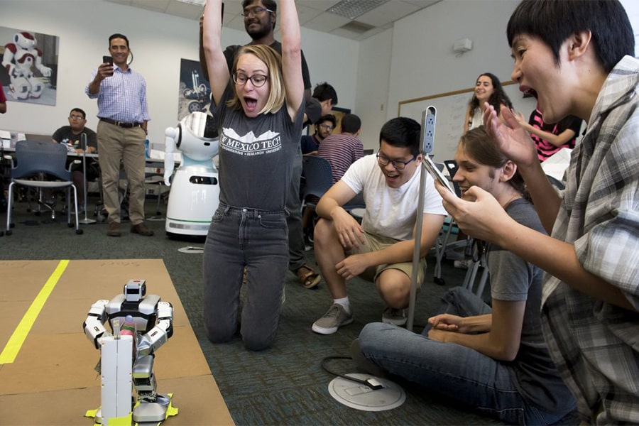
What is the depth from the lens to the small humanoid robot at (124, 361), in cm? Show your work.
Edges: (130, 280), (134, 425)
True size parallel to the image plane ~ 31.6 cm
Size in pixels = sqrt((134 - 130)**2 + (425 - 280)**2) = 145 px
Focal length ~ 410 px
Distance = focal length * true size / size in pixels = 410 * 31.6 / 145 = 89.4 cm
